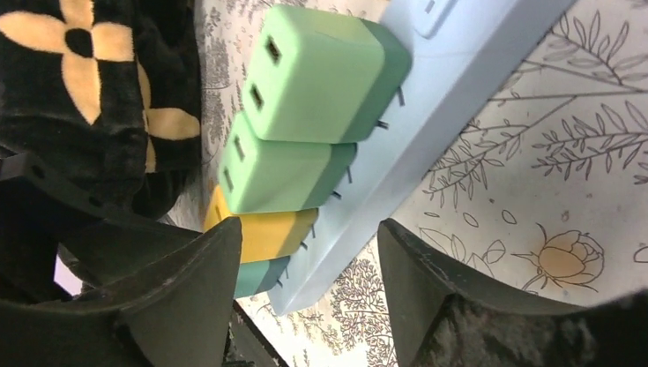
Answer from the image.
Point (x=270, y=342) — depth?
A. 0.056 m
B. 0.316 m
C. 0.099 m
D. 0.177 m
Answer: B
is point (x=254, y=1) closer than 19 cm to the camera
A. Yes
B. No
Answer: B
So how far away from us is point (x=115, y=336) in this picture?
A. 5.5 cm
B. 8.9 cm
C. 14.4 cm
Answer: A
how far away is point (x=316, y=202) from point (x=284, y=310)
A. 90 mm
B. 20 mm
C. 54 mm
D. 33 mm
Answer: A
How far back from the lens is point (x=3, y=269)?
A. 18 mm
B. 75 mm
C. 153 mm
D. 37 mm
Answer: C
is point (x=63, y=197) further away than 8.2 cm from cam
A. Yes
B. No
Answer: A
